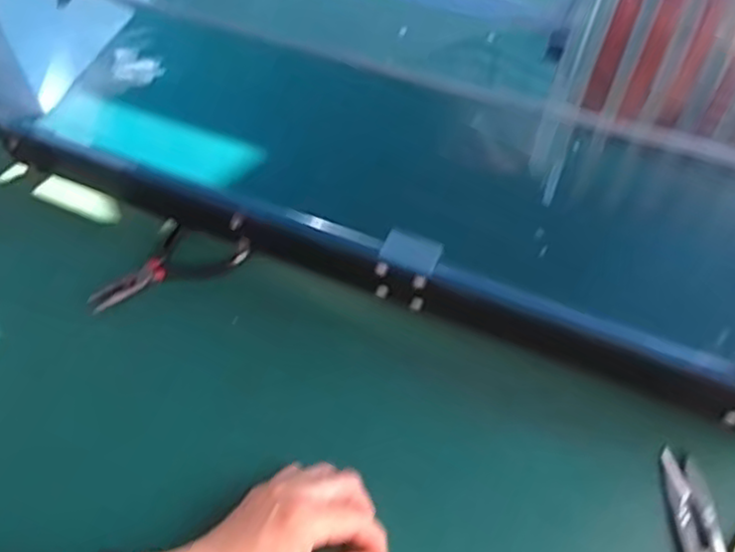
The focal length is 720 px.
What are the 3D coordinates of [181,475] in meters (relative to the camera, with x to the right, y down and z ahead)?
(-0.134, 0.142, 0.500)

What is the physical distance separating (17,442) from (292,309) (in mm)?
224

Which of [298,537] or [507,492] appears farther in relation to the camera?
[507,492]

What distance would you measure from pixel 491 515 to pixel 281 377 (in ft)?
0.546

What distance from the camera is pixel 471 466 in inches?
19.01

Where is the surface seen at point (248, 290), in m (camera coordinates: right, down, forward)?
(-0.091, 0.011, 0.533)

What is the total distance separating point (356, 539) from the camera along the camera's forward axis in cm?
40.7

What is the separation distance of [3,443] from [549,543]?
38.3 centimetres

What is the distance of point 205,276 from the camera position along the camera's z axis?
54.2 cm

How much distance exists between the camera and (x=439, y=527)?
0.475m

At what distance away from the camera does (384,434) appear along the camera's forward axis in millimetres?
494

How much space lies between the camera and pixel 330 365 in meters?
0.505

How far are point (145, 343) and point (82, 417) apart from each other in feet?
0.229

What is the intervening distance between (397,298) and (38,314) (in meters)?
0.269

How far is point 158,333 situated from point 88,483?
0.386 ft

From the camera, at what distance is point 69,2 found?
619mm

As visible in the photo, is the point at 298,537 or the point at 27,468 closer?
the point at 298,537

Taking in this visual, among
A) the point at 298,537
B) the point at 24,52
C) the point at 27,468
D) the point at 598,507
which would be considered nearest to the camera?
the point at 298,537

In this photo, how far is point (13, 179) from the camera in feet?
1.966

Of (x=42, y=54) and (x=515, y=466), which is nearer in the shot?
(x=515, y=466)

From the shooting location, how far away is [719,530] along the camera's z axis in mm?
448

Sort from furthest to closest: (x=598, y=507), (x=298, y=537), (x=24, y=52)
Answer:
(x=24, y=52) > (x=598, y=507) > (x=298, y=537)

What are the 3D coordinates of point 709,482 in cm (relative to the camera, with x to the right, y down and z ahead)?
(21.1, 12.9, 46.9)
